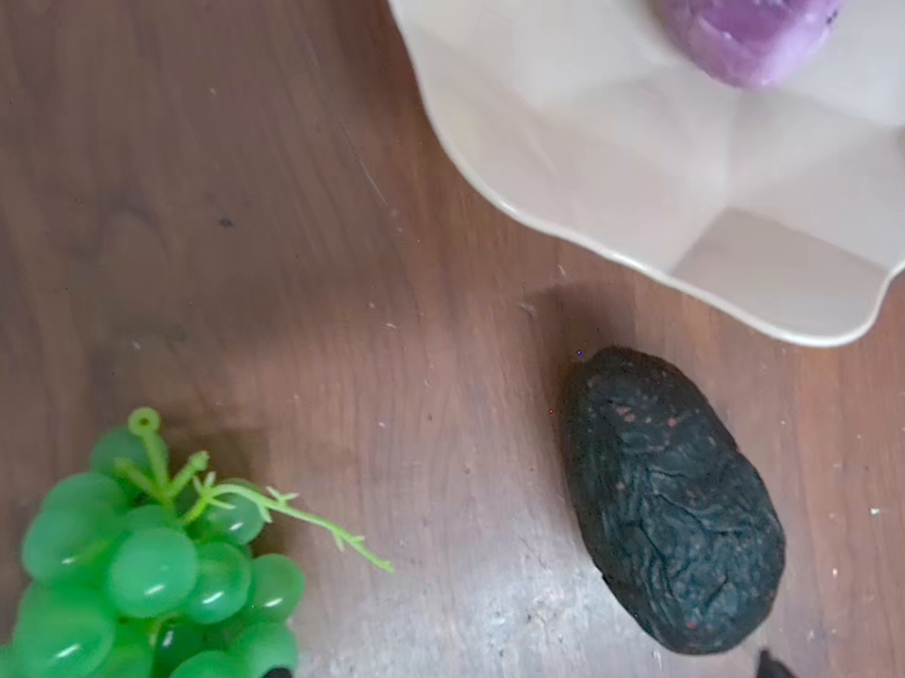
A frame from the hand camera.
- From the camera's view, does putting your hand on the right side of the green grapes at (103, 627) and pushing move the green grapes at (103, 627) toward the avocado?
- No.
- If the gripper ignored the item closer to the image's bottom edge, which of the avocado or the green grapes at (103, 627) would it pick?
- The avocado.
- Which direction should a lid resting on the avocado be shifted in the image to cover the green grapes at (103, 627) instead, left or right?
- Left.
